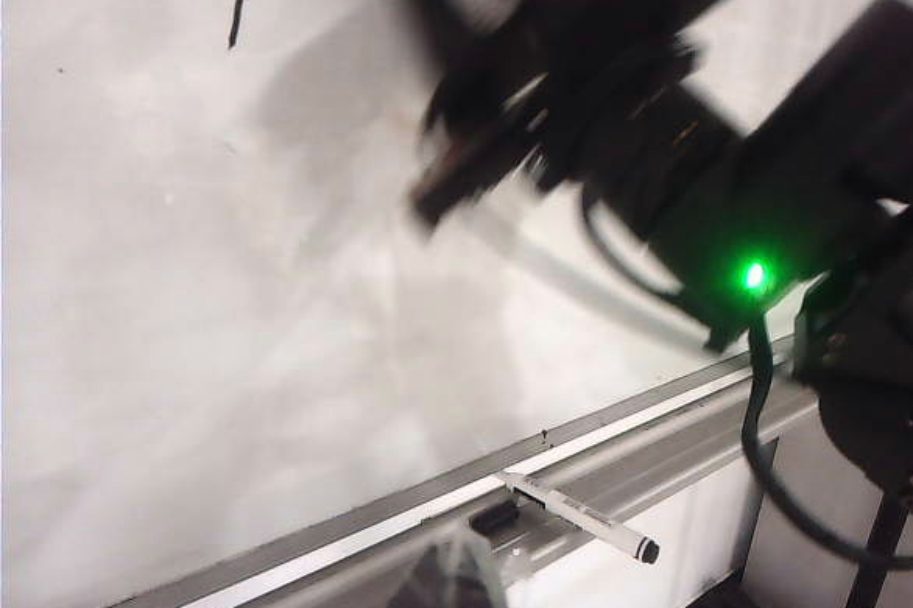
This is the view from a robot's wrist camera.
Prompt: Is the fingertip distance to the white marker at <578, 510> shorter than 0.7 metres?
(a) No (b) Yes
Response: (b)

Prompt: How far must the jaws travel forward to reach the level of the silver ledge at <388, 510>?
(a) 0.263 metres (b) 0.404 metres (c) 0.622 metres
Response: (a)

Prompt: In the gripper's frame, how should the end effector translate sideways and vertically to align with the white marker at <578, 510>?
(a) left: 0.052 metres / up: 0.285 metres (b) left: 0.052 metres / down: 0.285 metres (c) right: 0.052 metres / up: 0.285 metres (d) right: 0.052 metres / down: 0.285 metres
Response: (d)

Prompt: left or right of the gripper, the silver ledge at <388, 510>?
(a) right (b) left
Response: (b)

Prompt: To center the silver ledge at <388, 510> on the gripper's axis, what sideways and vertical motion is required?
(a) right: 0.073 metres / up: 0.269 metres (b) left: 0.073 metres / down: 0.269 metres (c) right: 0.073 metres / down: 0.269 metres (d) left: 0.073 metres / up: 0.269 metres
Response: (b)

